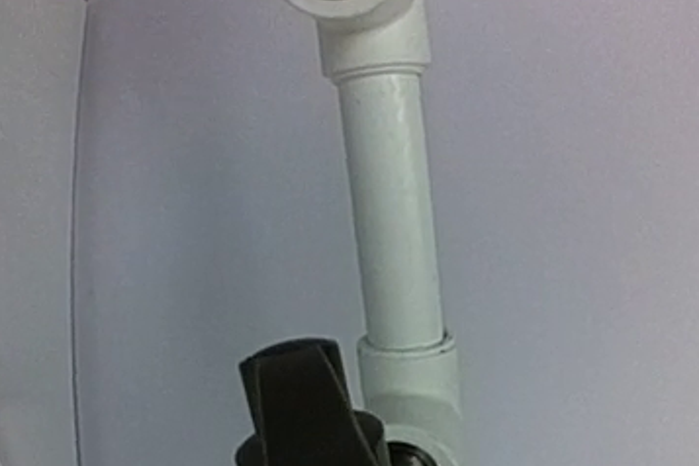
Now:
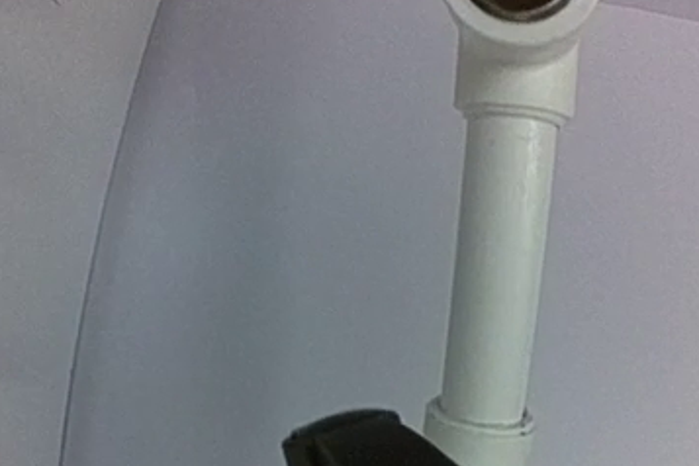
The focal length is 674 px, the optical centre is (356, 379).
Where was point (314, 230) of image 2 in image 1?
[273, 204]
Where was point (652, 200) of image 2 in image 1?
[594, 112]
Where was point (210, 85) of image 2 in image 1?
[149, 86]
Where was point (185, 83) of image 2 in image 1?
[125, 89]
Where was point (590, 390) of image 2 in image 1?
[565, 306]
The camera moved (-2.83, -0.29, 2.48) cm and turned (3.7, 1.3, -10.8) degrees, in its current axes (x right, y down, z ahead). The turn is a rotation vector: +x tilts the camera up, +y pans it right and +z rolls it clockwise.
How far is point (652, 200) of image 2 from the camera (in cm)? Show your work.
Match in image 1: (594, 112)
Lens distortion: too large to triangulate
Depth by eye ≈ 63.7 cm
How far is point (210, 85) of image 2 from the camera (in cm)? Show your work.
Match in image 1: (149, 86)
Lens distortion: too large to triangulate
Depth by eye ≈ 69.2 cm
